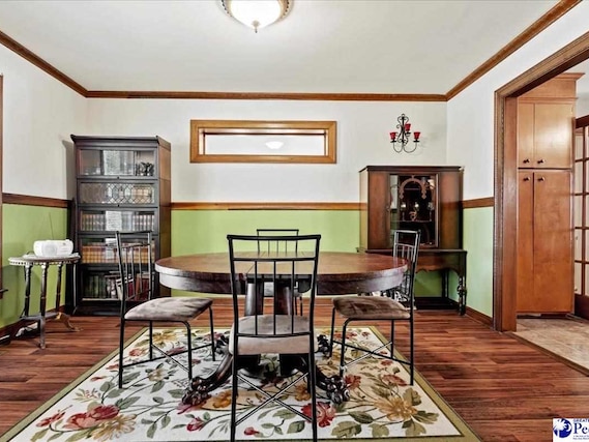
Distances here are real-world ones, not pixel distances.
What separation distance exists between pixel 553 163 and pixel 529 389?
2.41 metres

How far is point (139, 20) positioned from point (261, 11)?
94 centimetres

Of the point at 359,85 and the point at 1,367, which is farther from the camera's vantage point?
the point at 359,85

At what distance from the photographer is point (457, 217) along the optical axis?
4.02 meters

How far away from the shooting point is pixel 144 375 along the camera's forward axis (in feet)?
7.56

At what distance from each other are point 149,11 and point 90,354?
8.05ft

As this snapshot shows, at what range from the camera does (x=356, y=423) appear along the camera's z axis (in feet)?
5.87

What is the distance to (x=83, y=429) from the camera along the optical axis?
173 cm

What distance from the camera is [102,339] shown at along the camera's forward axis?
3.02 metres

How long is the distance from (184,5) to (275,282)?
6.58ft

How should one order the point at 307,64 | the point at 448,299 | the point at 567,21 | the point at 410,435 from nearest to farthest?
the point at 410,435, the point at 567,21, the point at 307,64, the point at 448,299

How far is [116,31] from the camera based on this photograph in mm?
2867

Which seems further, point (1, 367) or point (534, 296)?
point (534, 296)

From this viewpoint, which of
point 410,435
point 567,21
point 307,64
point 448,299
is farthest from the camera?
point 448,299

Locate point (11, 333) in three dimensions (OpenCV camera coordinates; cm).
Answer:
(-228, 91, 300)

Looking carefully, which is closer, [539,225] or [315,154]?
[539,225]

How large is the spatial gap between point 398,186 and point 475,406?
2.44 metres

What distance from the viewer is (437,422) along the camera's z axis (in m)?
1.80

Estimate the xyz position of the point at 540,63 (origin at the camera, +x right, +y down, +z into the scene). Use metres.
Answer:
(1.82, -1.16, 2.79)

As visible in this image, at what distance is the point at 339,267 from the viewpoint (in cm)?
199

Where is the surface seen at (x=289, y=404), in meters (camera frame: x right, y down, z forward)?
(-0.03, 0.95, 1.95)

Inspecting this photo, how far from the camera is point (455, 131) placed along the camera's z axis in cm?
421

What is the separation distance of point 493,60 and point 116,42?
10.7ft
